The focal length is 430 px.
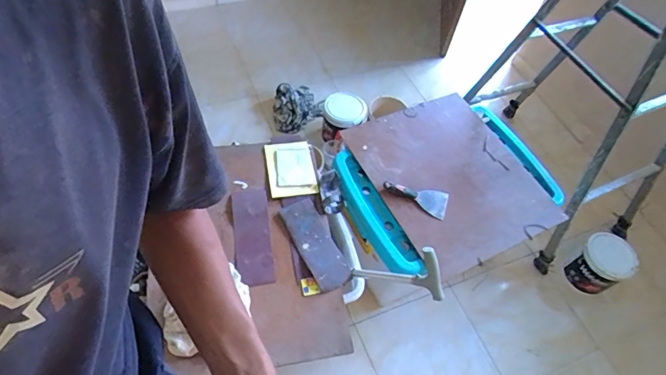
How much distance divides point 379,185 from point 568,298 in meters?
0.944

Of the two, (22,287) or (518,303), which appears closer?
(22,287)

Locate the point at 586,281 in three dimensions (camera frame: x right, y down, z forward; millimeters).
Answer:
(940, 349, 1581)

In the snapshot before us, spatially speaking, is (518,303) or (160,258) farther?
(518,303)

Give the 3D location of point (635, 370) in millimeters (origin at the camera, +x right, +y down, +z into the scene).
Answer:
(1072, 647, 1507)

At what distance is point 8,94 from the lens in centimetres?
17.6

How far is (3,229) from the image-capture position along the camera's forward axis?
0.181m

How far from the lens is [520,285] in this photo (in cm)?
167.4

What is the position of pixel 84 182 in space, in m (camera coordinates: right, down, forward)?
(-0.126, -0.003, 0.216)

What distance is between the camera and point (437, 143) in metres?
1.415

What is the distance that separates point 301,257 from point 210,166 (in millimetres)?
812

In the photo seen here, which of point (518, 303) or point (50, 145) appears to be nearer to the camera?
point (50, 145)

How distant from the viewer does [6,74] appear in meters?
0.175

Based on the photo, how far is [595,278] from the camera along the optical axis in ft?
5.098

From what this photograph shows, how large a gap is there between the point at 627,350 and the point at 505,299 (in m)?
0.450

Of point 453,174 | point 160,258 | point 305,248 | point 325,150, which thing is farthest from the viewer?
point 325,150

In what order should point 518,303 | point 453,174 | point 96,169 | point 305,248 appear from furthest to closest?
point 518,303
point 453,174
point 305,248
point 96,169

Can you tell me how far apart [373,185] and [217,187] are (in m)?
0.948

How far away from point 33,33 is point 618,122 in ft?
4.377

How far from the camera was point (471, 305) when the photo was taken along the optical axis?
1563 millimetres

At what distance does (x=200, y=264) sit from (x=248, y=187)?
0.869 metres

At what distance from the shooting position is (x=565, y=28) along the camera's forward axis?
4.658ft

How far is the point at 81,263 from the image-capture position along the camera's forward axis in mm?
222
